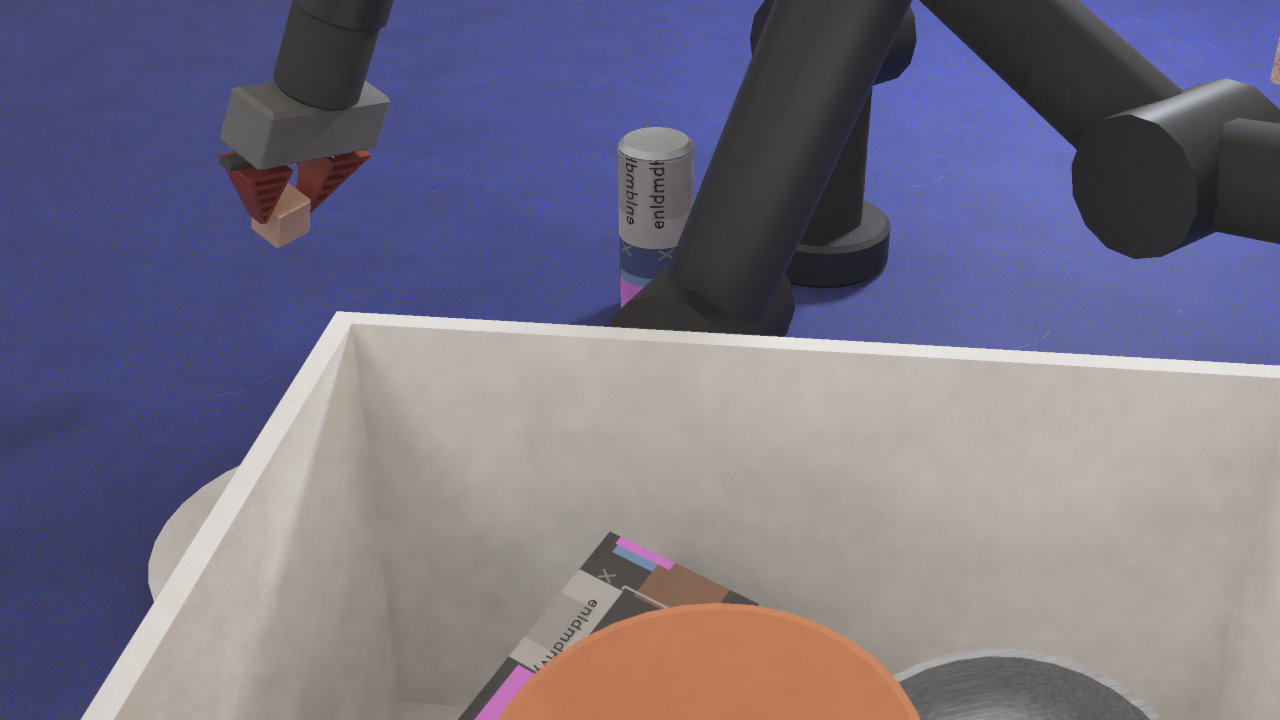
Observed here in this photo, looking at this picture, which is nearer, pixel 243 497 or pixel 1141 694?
pixel 243 497

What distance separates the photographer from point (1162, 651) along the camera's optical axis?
64.3 cm

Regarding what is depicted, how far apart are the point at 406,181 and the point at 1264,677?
86.9 cm

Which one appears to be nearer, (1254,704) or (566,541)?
(1254,704)

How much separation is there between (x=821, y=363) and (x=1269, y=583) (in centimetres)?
20.1

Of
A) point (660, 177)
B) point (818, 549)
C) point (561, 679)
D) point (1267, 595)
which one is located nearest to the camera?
point (561, 679)

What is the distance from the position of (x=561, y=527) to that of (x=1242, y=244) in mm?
735

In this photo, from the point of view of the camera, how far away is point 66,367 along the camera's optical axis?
1003 mm

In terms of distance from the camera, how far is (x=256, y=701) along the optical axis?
1.722 ft

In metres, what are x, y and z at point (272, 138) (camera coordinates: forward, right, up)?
(0.889, -0.226, 0.136)

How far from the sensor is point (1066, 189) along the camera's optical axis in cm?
124.0

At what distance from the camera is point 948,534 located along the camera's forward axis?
2.051ft

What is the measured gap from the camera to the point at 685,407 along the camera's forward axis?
609mm

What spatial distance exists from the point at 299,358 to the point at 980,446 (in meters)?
0.56

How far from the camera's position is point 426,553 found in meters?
0.67

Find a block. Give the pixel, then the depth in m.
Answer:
(286, 218), 0.957 m

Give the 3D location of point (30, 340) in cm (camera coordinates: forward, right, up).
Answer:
(103.5, -43.6, 1.4)

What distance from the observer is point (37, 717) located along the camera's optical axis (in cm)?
71.8
